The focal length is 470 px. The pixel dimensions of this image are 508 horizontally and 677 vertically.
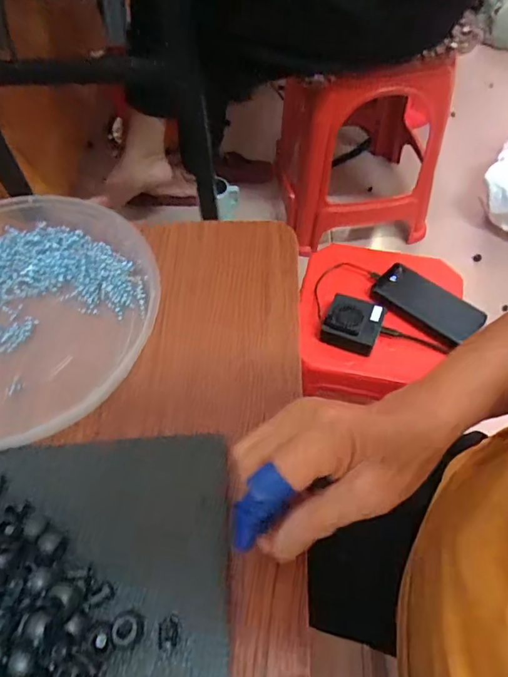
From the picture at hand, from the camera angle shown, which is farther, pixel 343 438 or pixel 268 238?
pixel 268 238

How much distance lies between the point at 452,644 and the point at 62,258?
40.7 centimetres

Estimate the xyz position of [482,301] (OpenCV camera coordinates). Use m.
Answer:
(0.509, -0.082, 1.052)

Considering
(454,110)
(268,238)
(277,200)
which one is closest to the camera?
(268,238)

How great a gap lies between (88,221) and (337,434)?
31.3 cm

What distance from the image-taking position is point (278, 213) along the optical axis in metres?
1.206

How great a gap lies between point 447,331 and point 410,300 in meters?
0.069

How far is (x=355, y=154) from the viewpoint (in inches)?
53.26

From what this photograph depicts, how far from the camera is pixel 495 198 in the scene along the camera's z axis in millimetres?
1086

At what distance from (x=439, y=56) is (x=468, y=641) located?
84.7cm

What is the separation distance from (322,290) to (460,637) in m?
0.514

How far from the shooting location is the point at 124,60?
69.7 centimetres

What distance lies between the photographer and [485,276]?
1081mm

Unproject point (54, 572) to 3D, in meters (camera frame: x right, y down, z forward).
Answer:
(-0.116, 0.136, 0.275)

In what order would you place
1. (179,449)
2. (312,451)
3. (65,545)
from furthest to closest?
(179,449)
(65,545)
(312,451)

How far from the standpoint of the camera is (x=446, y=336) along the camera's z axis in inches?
26.12

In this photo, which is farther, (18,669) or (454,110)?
(454,110)

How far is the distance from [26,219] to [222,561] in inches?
13.38

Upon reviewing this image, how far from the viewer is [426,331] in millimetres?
673

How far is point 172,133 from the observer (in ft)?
3.915

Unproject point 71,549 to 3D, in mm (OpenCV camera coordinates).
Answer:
(-111, 127, 286)

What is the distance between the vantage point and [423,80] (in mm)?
816

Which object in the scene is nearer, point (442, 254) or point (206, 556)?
point (206, 556)
